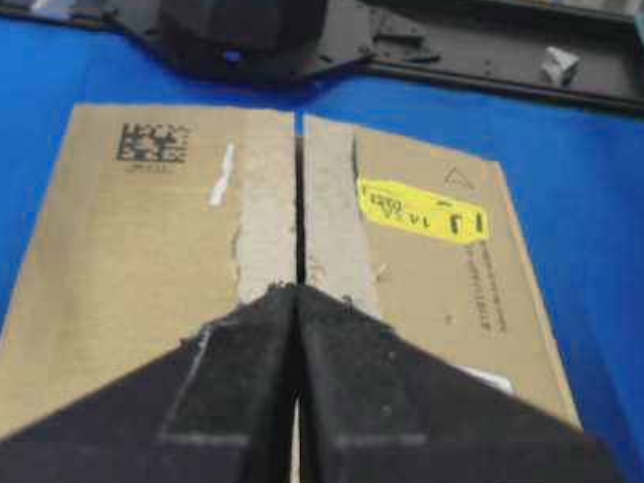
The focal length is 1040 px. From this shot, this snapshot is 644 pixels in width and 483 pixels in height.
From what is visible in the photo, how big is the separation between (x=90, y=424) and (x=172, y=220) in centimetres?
32.4

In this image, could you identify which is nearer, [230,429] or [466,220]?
[230,429]

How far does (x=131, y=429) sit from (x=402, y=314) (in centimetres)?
30.5

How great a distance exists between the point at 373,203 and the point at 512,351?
0.096 meters

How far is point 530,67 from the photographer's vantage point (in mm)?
870

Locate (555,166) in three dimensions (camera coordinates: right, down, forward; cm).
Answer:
(16.7, -5.4, 74.8)

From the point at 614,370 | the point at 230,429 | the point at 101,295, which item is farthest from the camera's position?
the point at 614,370

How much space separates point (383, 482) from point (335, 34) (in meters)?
0.747

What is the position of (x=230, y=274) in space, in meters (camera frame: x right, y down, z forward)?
(-0.035, 0.013, 0.398)

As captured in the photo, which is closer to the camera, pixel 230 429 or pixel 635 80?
pixel 230 429

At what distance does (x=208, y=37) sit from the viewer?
758mm

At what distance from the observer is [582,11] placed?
952mm

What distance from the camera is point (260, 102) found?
74.0cm

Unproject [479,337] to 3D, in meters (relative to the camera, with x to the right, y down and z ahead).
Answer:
(0.061, 0.037, 0.403)

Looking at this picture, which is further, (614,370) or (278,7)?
(278,7)

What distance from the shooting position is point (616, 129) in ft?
2.672

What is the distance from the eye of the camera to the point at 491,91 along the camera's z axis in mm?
818

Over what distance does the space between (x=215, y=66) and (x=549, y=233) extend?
26.2 cm

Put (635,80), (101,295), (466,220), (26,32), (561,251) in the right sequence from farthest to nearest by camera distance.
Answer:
1. (635,80)
2. (26,32)
3. (561,251)
4. (466,220)
5. (101,295)

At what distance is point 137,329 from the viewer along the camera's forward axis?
368 millimetres

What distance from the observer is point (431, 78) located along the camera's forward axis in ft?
2.659

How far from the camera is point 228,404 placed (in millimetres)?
105
